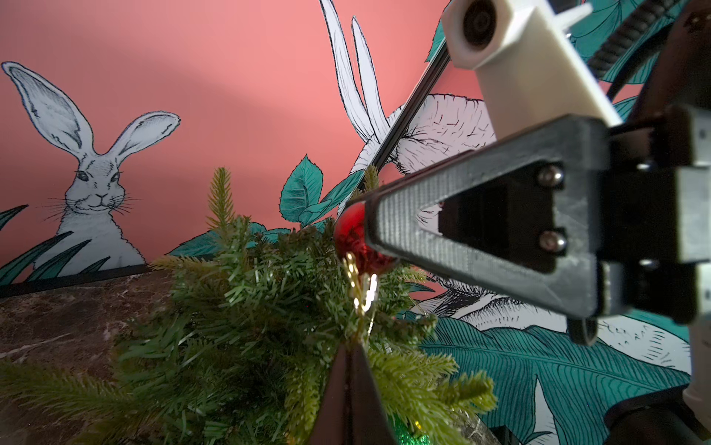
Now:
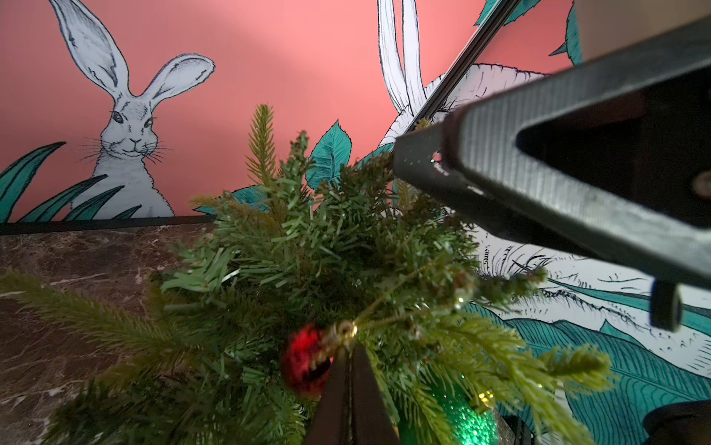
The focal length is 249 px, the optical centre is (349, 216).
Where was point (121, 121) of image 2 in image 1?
[86, 179]
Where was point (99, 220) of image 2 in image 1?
[65, 276]
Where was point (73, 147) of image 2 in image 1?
[35, 209]
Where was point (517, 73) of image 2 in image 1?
[467, 102]
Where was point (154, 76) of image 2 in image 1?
[119, 134]
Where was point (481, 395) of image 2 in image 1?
[416, 422]
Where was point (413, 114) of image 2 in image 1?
[379, 141]
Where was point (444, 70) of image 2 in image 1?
[404, 101]
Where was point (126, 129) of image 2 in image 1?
[92, 185]
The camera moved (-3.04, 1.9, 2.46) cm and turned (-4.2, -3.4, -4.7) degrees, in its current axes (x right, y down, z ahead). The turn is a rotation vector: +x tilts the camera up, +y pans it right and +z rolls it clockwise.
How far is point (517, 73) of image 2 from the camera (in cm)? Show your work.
Same point in image 1: (467, 102)
Lens distortion: small, but non-square pixels can throw off triangulation
Depth by eye ≈ 64.5 cm
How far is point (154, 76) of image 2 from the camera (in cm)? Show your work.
Same point in image 1: (119, 134)
Lens distortion: small, but non-square pixels can throw off triangulation
Depth by eye ≈ 34.7 cm
